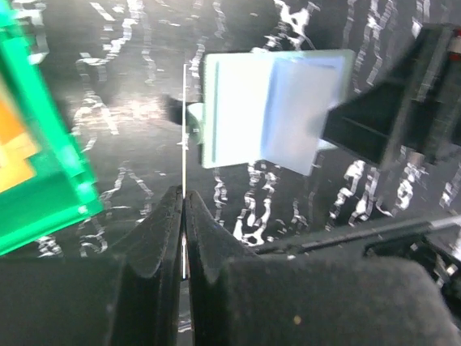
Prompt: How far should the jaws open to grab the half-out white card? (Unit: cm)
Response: 10.7 cm wide.

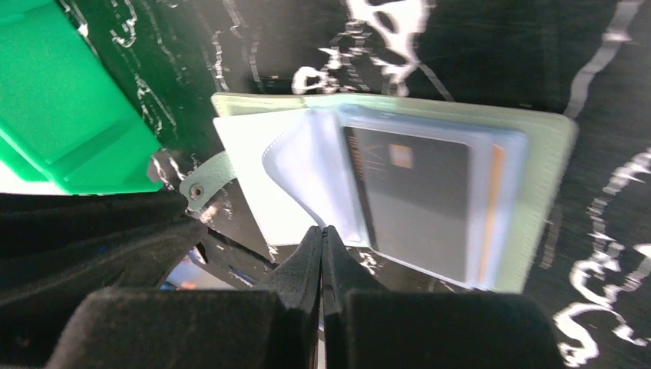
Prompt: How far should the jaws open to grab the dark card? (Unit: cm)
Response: 5.6 cm wide.

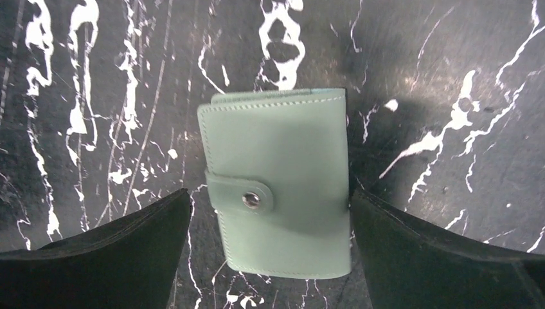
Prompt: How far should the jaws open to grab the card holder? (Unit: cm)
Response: 7.9 cm wide.

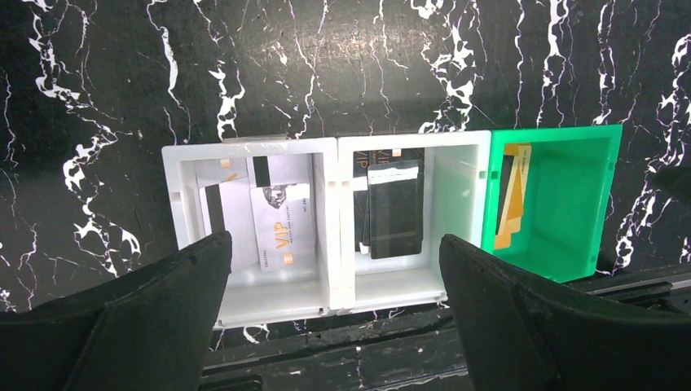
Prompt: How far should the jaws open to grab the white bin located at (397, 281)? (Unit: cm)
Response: 12.0 cm wide.

